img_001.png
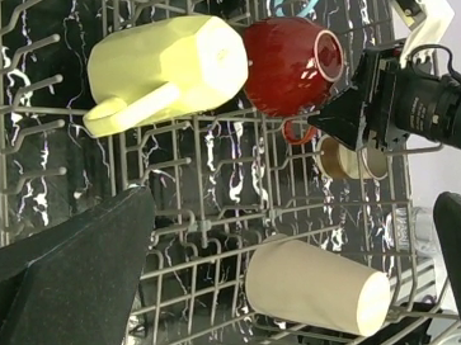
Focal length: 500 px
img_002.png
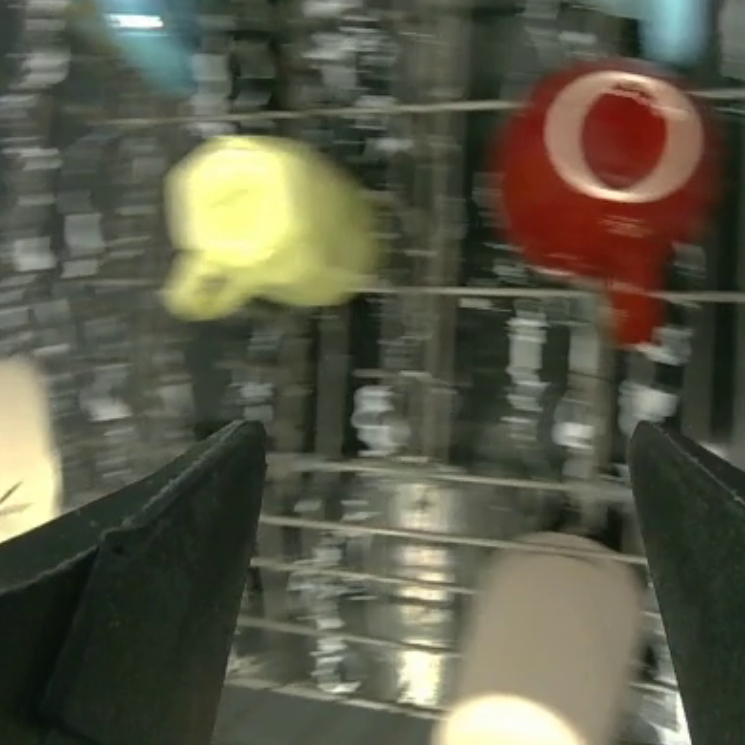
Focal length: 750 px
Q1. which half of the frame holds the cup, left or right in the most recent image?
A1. right

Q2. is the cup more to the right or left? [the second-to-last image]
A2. left

